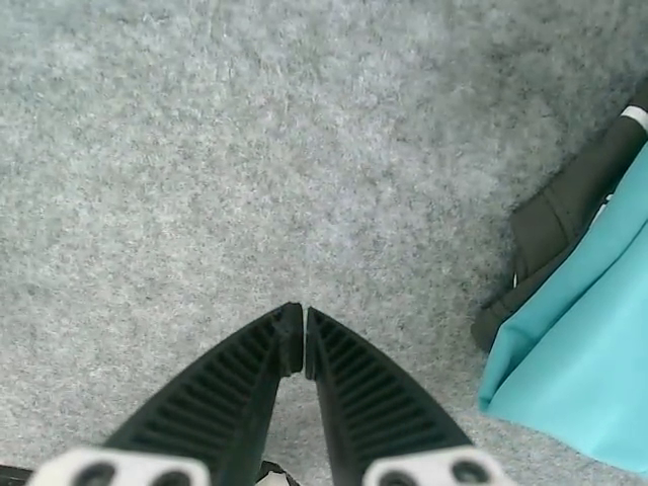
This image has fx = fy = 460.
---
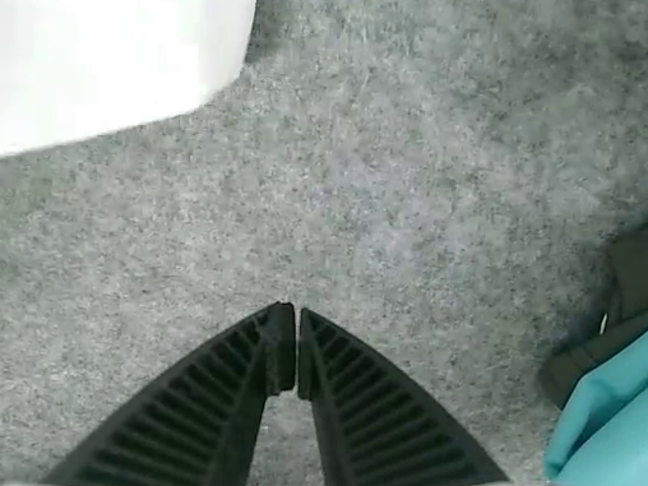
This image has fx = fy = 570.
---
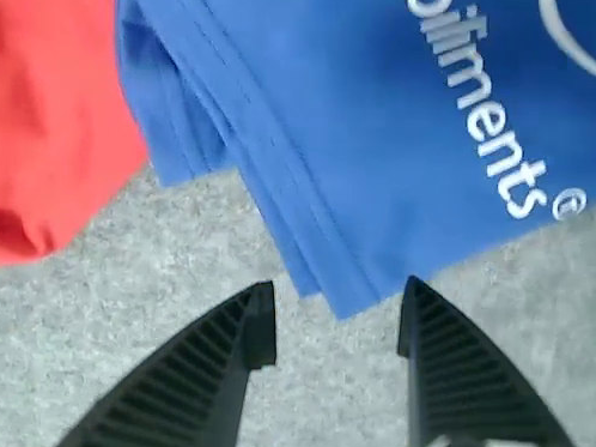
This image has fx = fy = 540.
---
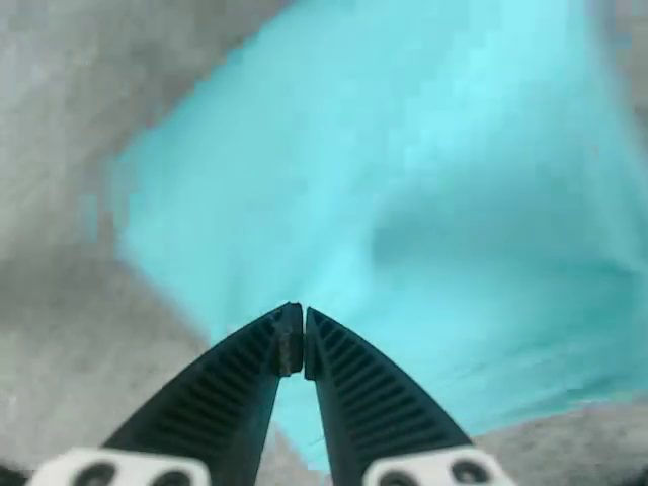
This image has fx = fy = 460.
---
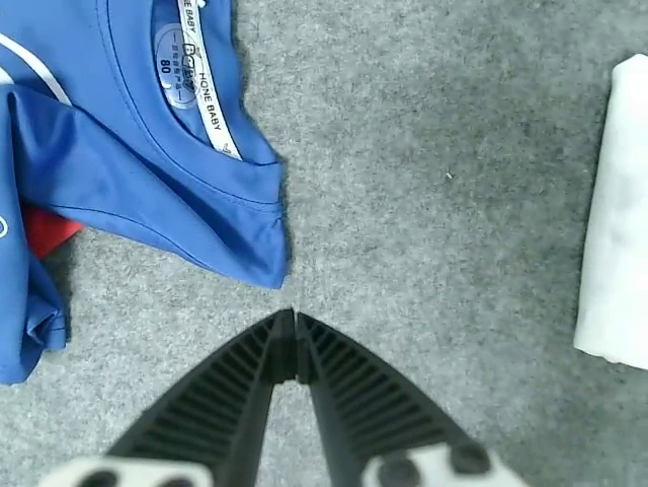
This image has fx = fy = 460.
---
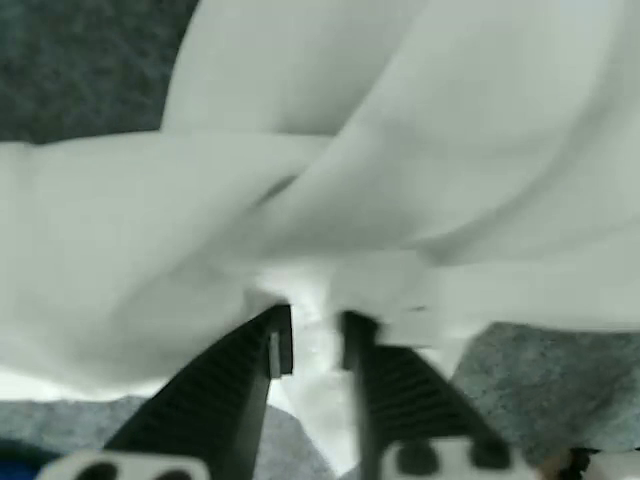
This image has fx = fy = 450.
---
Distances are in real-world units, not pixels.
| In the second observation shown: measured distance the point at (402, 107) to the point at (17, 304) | 17 cm. |
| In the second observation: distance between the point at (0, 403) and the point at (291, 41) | 20 cm. |
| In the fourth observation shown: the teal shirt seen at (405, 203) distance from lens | 17 cm. |
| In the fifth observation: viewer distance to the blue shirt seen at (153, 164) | 23 cm. |
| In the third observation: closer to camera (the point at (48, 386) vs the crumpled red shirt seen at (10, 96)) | The crumpled red shirt seen at (10, 96). |
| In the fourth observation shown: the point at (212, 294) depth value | 19 cm. |
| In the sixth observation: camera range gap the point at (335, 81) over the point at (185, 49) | 3 cm. |
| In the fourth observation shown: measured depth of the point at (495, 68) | 15 cm. |
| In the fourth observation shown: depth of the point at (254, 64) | 15 cm. |
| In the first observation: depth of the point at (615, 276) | 18 cm. |
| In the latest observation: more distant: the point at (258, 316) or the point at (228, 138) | The point at (258, 316). |
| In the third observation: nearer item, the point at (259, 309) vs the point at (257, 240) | The point at (259, 309). |
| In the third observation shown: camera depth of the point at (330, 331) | 23 cm. |
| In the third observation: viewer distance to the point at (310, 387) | 24 cm. |
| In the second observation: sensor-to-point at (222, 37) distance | 19 cm. |
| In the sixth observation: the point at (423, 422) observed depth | 11 cm. |
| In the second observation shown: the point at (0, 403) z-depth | 26 cm. |
